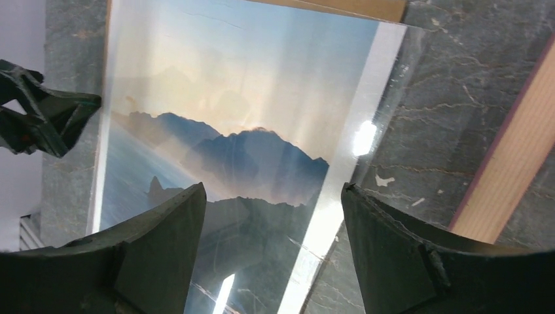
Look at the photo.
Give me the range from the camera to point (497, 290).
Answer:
It's about 0.050 metres away.
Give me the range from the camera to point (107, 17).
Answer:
It's about 0.312 metres away.
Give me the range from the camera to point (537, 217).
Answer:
It's about 0.135 metres away.
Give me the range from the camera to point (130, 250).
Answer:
It's about 0.072 metres away.
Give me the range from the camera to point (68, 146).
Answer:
It's about 0.292 metres away.
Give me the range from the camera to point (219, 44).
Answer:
It's about 0.226 metres away.
